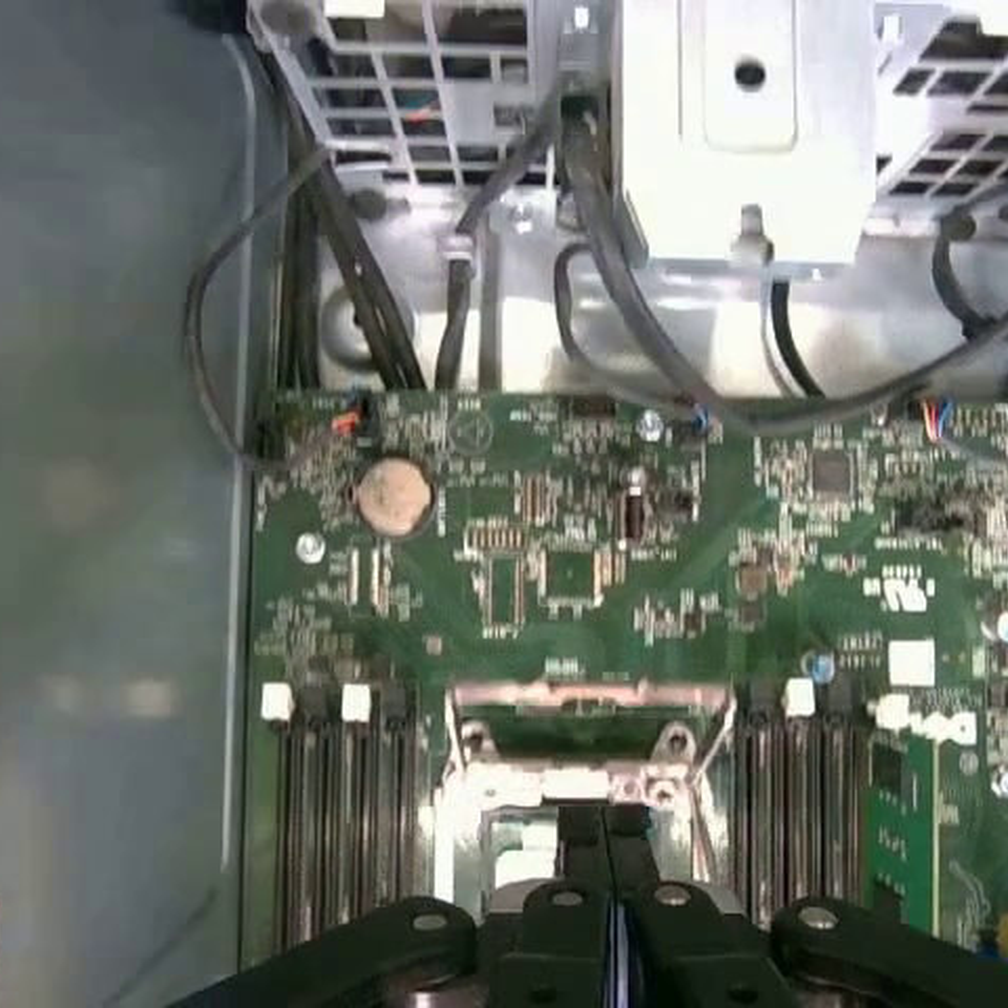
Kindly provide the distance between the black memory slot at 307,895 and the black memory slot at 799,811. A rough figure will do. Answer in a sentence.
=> The black memory slot at 307,895 and the black memory slot at 799,811 are 14 centimetres apart.
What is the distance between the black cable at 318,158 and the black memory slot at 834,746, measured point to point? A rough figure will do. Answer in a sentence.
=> Between the black cable at 318,158 and the black memory slot at 834,746, the distance is 21 centimetres.
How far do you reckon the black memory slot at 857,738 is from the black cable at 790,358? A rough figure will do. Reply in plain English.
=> Straight-line distance, the black memory slot at 857,738 to the black cable at 790,358: 11 centimetres.
